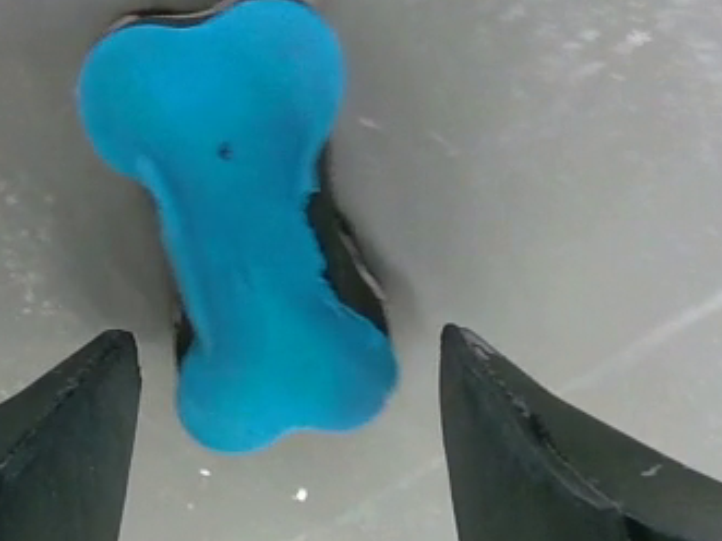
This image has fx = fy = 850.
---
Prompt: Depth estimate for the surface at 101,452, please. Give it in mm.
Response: 117 mm.

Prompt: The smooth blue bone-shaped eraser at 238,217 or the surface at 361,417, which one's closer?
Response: The smooth blue bone-shaped eraser at 238,217.

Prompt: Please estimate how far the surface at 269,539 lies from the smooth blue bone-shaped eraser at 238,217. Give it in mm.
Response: 88 mm.

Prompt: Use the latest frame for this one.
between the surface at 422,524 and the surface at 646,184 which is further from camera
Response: The surface at 422,524.

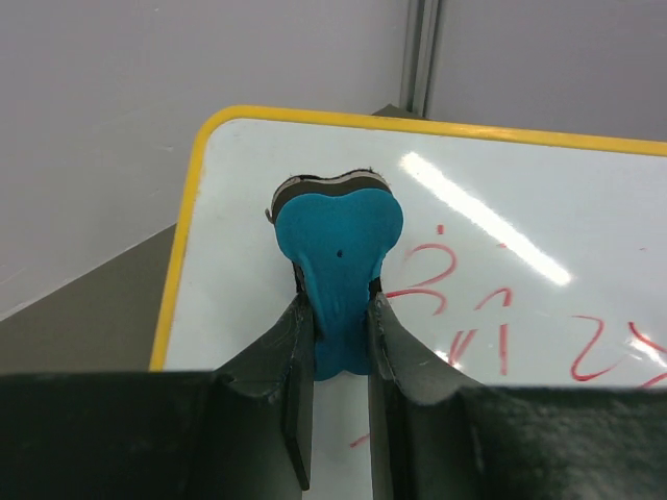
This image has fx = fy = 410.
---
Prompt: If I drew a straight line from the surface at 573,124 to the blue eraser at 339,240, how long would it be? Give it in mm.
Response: 403 mm.

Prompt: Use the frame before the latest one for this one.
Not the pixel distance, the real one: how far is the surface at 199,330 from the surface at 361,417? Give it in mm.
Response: 32 mm.

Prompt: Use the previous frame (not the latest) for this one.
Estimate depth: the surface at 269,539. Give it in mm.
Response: 183 mm.

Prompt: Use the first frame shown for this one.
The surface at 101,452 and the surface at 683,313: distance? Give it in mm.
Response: 114 mm.

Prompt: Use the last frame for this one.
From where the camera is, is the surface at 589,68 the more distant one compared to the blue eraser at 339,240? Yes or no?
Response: Yes.

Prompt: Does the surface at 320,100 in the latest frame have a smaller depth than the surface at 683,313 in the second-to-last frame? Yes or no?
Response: No.

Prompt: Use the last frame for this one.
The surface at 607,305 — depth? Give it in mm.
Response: 154 mm.

